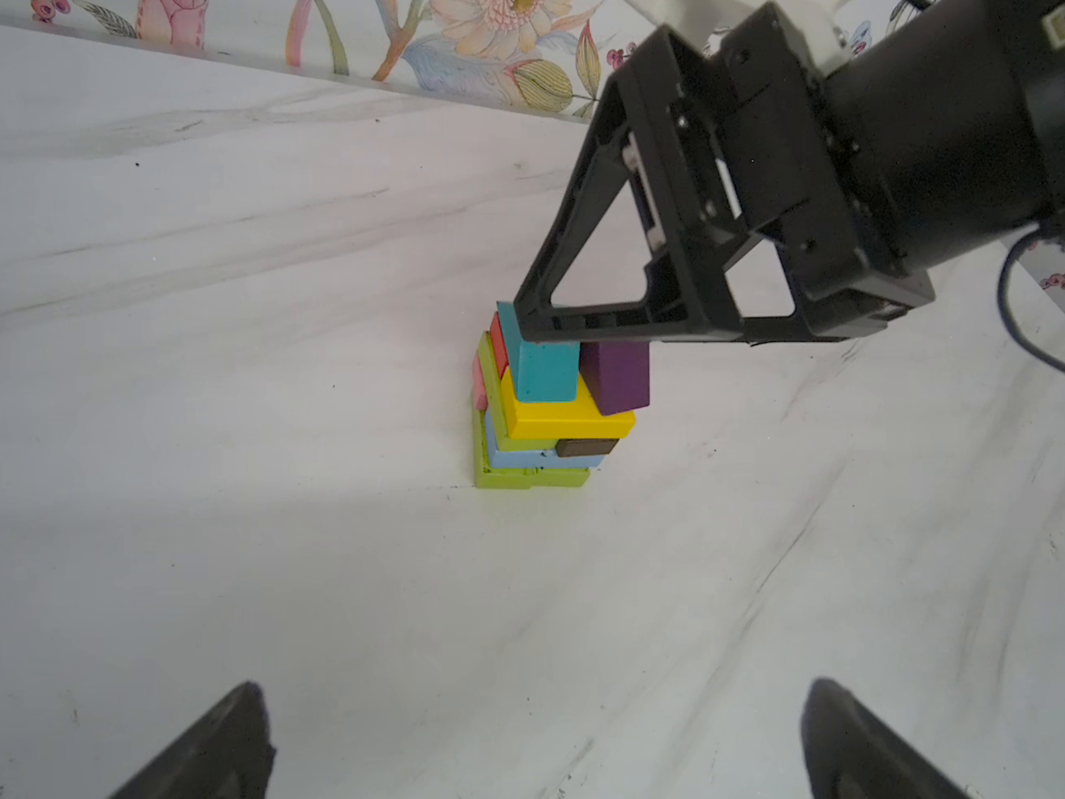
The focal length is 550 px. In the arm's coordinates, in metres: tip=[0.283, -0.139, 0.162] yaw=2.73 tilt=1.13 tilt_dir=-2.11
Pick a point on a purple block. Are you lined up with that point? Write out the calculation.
Purple block: at (607, 374)
Where the gripper would land, going straight down: (426, 788)
Offset right in the image ~ 0.058 m
Offset up in the image ~ 0.147 m
Image right, in the arm's axes = (cos(yaw), sin(yaw)) = (cos(2.73), sin(2.73)) = (-0.916, 0.400)
Image up, in the arm's axes = (-sin(yaw), cos(yaw)) = (-0.400, -0.916)
Move = offset right * image right + offset up * image up = 0.058 * (-0.916, 0.400) + 0.147 * (-0.400, -0.916) = (-0.112, -0.111) m
New position = tip + move = (0.283, -0.139) + (-0.112, -0.111) = (0.171, -0.250) m
Distance to move = sqrt((-0.112)**2 + (-0.111)**2) = 0.158 m
Lined up (within 0.02 m)? 0.158 >= 0.02, so no
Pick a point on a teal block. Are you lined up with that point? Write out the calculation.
Teal block: at (543, 365)
Where the gripper would land, going straight down: (426, 788)
Offset right in the image ~ 0.027 m
Offset up in the image ~ 0.146 m
Image right, in the arm's axes = (cos(yaw), sin(yaw)) = (cos(2.73), sin(2.73)) = (-0.916, 0.400)
Image up, in the arm's axes = (-sin(yaw), cos(yaw)) = (-0.400, -0.916)
Move = offset right * image right + offset up * image up = 0.027 * (-0.916, 0.400) + 0.146 * (-0.400, -0.916) = (-0.083, -0.123) m
New position = tip + move = (0.283, -0.139) + (-0.083, -0.123) = (0.200, -0.262) m
Distance to move = sqrt((-0.083)**2 + (-0.123)**2) = 0.148 m
Lined up (within 0.02 m)? 0.148 >= 0.02, so no
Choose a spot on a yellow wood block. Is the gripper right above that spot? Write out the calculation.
Yellow wood block: at (575, 419)
Where the gripper would land, going straight down: (426, 788)
Offset right in the image ~ 0.047 m
Offset up in the image ~ 0.131 m
Image right, in the arm's axes = (cos(yaw), sin(yaw)) = (cos(2.73), sin(2.73)) = (-0.916, 0.400)
Image up, in the arm's axes = (-sin(yaw), cos(yaw)) = (-0.400, -0.916)
Move = offset right * image right + offset up * image up = 0.047 * (-0.916, 0.400) + 0.131 * (-0.400, -0.916) = (-0.095, -0.101) m
New position = tip + move = (0.283, -0.139) + (-0.095, -0.101) = (0.188, -0.240) m
Distance to move = sqrt((-0.095)**2 + (-0.101)**2) = 0.139 m
Lined up (within 0.02 m)? 0.139 >= 0.02, so no
